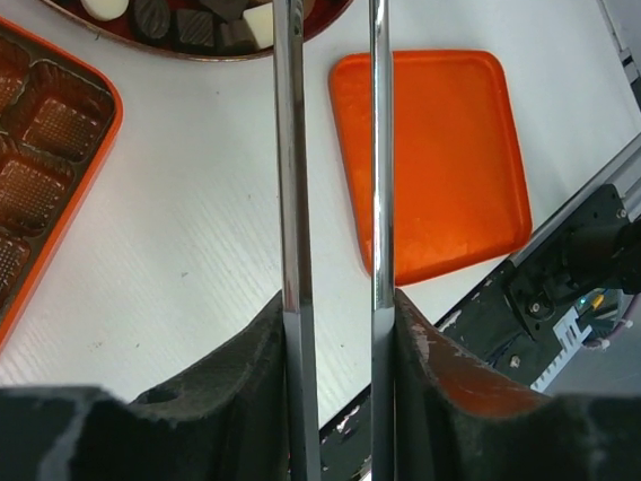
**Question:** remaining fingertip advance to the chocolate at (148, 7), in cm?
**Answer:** Approx. 22.2 cm

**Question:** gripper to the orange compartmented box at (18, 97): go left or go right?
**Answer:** Left

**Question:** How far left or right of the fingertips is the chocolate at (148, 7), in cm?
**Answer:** Left by 12.0 cm

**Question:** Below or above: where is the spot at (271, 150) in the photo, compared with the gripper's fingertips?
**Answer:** Above

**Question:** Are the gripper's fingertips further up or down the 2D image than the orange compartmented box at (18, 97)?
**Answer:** Down

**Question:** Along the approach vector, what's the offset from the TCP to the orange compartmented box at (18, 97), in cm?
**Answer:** Approx. 13.1 cm

